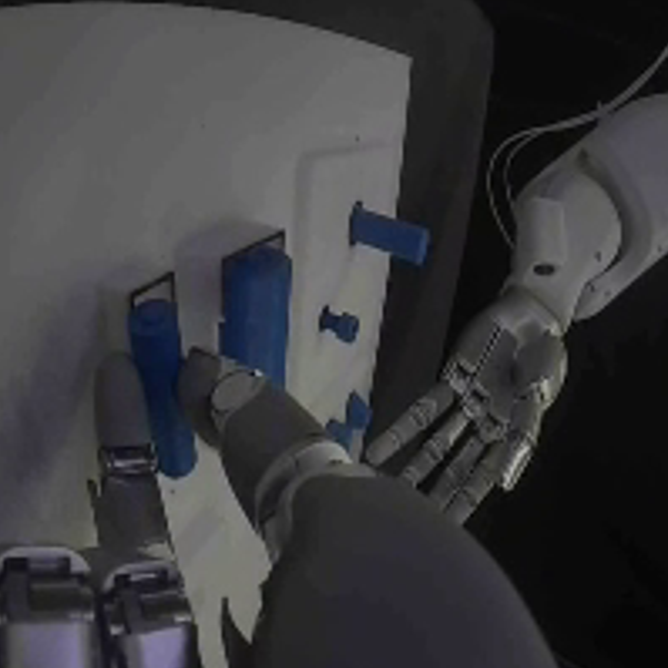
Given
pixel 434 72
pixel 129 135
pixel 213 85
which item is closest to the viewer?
pixel 129 135

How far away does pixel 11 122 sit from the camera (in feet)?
0.29

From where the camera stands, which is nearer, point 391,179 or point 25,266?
point 25,266

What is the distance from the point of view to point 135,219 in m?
0.13

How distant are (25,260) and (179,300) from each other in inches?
2.06

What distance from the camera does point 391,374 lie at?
0.48 m

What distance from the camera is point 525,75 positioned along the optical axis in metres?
1.19

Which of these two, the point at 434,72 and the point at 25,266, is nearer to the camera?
the point at 25,266

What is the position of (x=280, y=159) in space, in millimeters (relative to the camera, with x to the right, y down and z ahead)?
(-21, -62, 201)

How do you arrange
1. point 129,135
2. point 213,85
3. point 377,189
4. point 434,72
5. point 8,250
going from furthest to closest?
1. point 434,72
2. point 377,189
3. point 213,85
4. point 129,135
5. point 8,250

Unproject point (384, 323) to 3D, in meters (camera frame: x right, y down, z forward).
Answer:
(0.044, -0.008, 0.408)

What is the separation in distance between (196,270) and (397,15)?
24.0cm

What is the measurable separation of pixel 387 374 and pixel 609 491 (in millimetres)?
577

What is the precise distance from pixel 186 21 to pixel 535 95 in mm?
1280

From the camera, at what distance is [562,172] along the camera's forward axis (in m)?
0.42

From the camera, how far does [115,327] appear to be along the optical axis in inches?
5.21

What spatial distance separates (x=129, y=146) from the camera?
0.410ft

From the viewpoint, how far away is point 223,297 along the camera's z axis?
0.16 meters

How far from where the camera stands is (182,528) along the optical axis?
183mm

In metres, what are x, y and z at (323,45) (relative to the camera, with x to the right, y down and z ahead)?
(0.000, -0.115, 0.218)

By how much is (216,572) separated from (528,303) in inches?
12.75

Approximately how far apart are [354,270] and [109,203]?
0.19 m

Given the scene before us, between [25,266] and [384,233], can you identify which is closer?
[25,266]
